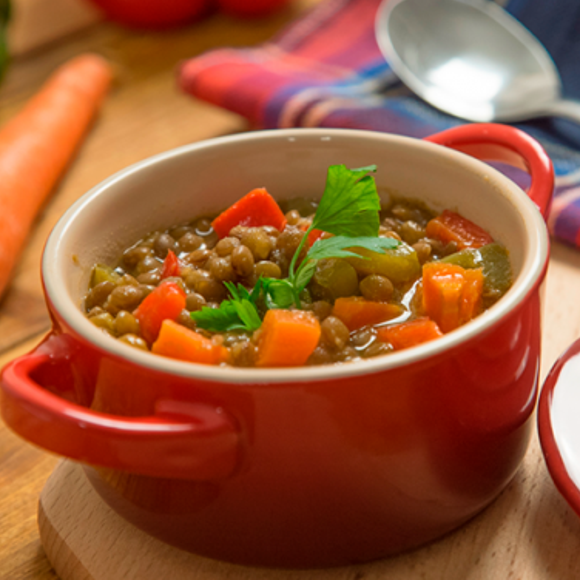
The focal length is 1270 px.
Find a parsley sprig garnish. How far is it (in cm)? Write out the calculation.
Position in the image: (332, 218)
Opposite edges: (210, 330), (377, 190)
Apparent size = √((377 - 210)² + (330 - 190)²) = 218 px
Actual size ≈ 4.9 cm
Depth = focal length × actual size / apparent size = 1270 × 4.9 / 218 = 28.5 cm
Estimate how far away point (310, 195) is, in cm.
32.7
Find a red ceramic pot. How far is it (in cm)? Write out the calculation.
Position in the image: (300, 417)
Opposite edges: (13, 426), (536, 315)
Apparent size = √((536 - 13)² + (426 - 315)²) = 535 px
Actual size ≈ 10.6 cm
Depth = focal length × actual size / apparent size = 1270 × 10.6 / 535 = 25.2 cm
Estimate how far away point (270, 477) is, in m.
0.25
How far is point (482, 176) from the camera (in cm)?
29.7
